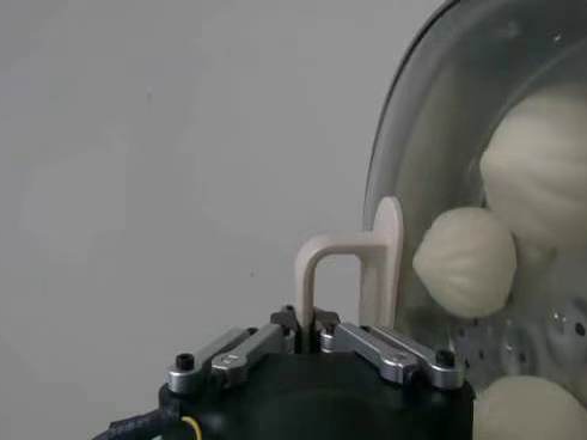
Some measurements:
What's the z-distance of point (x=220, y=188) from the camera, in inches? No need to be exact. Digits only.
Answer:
20
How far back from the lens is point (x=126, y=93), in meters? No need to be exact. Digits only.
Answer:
0.49
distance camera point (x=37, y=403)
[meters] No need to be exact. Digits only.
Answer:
0.54
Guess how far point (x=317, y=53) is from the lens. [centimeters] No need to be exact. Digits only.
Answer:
50
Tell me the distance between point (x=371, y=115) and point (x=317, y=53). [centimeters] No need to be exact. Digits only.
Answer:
10
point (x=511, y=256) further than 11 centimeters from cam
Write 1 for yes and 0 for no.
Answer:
1
